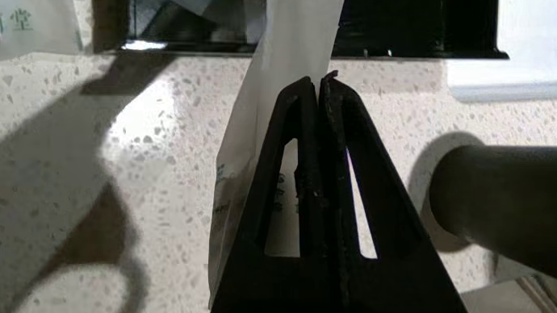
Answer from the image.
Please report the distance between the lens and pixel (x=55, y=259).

Approximately 25.0cm.

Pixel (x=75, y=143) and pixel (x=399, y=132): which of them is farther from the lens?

Pixel (x=399, y=132).

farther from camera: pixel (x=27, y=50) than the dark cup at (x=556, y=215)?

No.

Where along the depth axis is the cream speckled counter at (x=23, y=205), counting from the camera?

Approximately 24.1cm.

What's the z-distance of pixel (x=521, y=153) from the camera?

Approximately 29.7cm.

